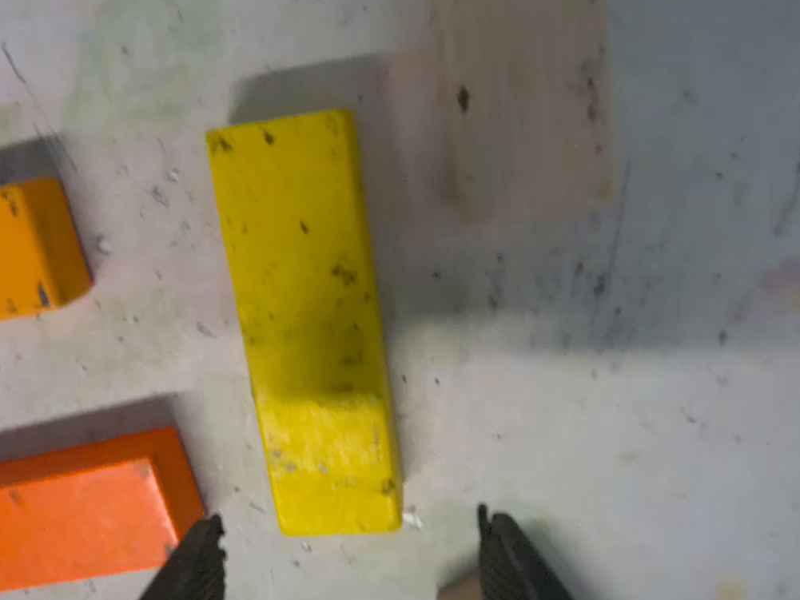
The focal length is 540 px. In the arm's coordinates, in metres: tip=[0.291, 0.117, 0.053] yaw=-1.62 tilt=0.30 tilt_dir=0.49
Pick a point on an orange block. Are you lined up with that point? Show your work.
Orange block: pixel (94, 509)
Going straight down, the gripper lands at: (360, 450)
Offset right in the image ~ -0.067 m
Offset up in the image ~ -0.022 m
Image right, in the arm's axes = (cos(yaw), sin(yaw)) = (cos(-1.62), sin(-1.62)) = (-0.049, -0.999)
Image up, in the arm's axes = (-sin(yaw), cos(yaw)) = (0.999, -0.049)
Move = offset right * image right + offset up * image up = -0.067 * (-0.049, -0.999) + (-0.022) * (0.999, -0.049) = (-0.019, 0.068) m
Target = tip + move = (0.291, 0.117) + (-0.019, 0.068) = (0.272, 0.185) m
Length of the move = sqrt((-0.019)**2 + 0.068**2) = 0.071 m
Lined up (within 0.02 m)? 0.071 >= 0.02, so no
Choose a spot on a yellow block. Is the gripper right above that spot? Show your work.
Yellow block: pixel (286, 166)
Going straight down, the gripper lands at: (360, 450)
Offset right in the image ~ -0.016 m
Offset up in the image ~ 0.058 m
Image right, in the arm's axes = (cos(yaw), sin(yaw)) = (cos(-1.62), sin(-1.62)) = (-0.049, -0.999)
Image up, in the arm's axes = (-sin(yaw), cos(yaw)) = (0.999, -0.049)
Move = offset right * image right + offset up * image up = -0.016 * (-0.049, -0.999) + 0.058 * (0.999, -0.049) = (0.059, 0.013) m
Target = tip + move = (0.291, 0.117) + (0.059, 0.013) = (0.350, 0.130) m
Length of the move = sqrt(0.059**2 + 0.013**2) = 0.060 m
Lined up (within 0.02 m)? 0.060 >= 0.02, so no
